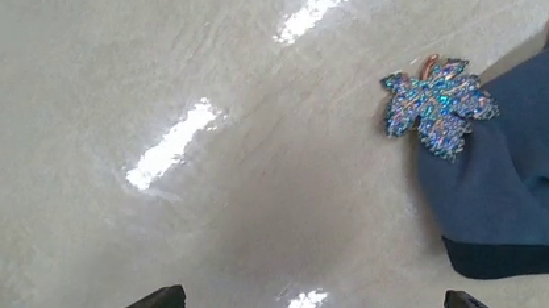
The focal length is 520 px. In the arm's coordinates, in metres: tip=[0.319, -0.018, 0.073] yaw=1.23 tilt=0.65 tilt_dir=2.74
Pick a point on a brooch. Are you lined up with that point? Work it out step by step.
Brooch: at (439, 113)
Where the gripper would land if lowered vertically: (311, 246)
Offset right in the picture ≈ 0.047 m
Offset up in the picture ≈ 0.054 m
Picture right, in the arm's axes = (cos(yaw), sin(yaw)) = (cos(1.23), sin(1.23)) = (0.334, 0.942)
Picture up, in the arm's axes = (-sin(yaw), cos(yaw)) = (-0.942, 0.334)
Move = offset right × picture right + offset up × picture up = 0.047 × (0.334, 0.942) + 0.054 × (-0.942, 0.334) = (-0.035, 0.062) m
Target = tip + move = (0.319, -0.018) + (-0.035, 0.062) = (0.284, 0.044) m
Distance to move = √((-0.035)² + 0.062²) = 0.071 m
Lined up (within 0.02 m)? 0.071 ≥ 0.02, so no
